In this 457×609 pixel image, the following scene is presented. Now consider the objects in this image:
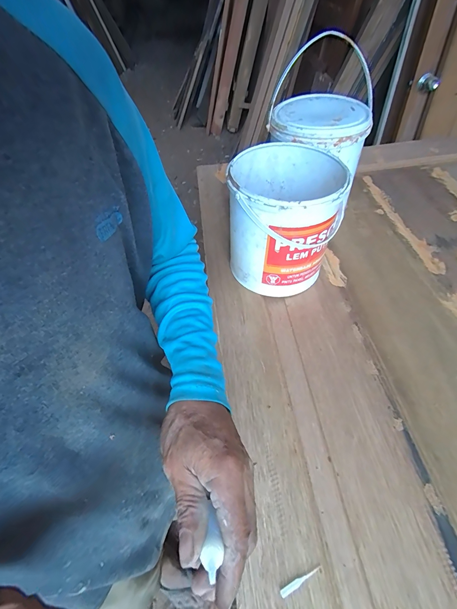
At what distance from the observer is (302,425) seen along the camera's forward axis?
1.320 feet

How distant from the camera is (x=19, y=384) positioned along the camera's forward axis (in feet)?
0.585

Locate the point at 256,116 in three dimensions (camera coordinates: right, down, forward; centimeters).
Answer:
(22.3, -149.8, 234.4)

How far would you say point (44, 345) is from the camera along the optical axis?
0.594 feet

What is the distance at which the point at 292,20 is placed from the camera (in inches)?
69.11

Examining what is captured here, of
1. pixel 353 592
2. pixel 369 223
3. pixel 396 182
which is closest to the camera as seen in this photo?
pixel 353 592

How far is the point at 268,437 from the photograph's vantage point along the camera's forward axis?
1.259 ft

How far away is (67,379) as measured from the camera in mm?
208

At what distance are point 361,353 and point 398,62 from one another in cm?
159.6

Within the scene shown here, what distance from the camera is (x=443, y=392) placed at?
0.414m

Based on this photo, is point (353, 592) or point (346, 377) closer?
point (353, 592)

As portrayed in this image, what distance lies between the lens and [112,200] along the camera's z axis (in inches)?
9.23

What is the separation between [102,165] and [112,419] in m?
0.212

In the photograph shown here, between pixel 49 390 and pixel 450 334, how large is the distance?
0.551m

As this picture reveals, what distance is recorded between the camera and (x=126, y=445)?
0.295m

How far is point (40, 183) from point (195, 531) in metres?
0.250

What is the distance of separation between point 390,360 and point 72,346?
0.433 metres

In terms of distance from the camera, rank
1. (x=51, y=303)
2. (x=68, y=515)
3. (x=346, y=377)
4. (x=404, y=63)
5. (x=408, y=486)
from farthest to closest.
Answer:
1. (x=404, y=63)
2. (x=346, y=377)
3. (x=408, y=486)
4. (x=68, y=515)
5. (x=51, y=303)

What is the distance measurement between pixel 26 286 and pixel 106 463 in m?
0.194

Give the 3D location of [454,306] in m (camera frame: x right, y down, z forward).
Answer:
(0.389, 0.003, 0.507)

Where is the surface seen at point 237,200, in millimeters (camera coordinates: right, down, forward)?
(12, -146, 413)

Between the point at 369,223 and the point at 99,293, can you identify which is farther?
the point at 369,223

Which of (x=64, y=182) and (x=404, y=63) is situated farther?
(x=404, y=63)
